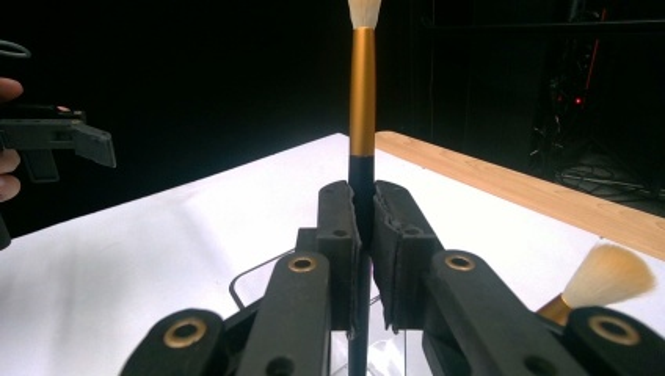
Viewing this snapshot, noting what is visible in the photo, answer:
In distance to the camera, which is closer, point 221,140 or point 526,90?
point 221,140

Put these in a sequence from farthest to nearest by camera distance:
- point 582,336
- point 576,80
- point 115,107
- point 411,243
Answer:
1. point 576,80
2. point 115,107
3. point 411,243
4. point 582,336

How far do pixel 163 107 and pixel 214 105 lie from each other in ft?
0.456

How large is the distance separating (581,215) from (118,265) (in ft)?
1.516

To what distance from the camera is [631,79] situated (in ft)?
4.605

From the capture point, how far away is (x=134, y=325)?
0.859 ft

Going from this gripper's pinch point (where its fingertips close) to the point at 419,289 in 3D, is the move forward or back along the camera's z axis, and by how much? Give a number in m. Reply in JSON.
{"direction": "back", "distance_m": 0.037}

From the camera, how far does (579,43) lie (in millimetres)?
1575

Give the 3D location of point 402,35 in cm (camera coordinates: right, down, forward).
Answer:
(27.4, -59.4, 132.2)

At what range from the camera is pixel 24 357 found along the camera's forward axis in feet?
0.808

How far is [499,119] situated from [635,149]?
61.3 cm

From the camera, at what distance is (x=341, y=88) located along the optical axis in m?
1.285

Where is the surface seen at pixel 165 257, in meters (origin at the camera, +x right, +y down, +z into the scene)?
(-0.164, 0.069, 0.334)

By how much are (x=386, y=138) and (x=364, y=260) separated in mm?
515

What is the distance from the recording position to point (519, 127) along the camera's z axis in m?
1.413

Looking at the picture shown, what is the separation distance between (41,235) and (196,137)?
2.126 feet

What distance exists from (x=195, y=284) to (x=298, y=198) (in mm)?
159

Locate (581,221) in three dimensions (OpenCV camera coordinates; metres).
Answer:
(0.245, 0.033, 0.333)

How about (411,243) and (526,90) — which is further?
(526,90)

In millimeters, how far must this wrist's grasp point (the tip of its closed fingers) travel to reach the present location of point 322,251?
43

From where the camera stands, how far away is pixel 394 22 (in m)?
1.304

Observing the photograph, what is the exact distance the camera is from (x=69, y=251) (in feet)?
1.180

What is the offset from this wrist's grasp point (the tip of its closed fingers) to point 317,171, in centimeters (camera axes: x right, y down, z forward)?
(-2.8, -2.9, 35.9)

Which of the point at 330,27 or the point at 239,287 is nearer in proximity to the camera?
the point at 239,287

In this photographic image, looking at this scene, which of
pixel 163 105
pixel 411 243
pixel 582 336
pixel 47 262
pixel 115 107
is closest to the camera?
pixel 582 336

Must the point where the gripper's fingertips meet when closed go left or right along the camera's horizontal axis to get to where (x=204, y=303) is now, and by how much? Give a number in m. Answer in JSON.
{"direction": "left", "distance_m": 0.112}

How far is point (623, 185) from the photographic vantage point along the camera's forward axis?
1.555 m
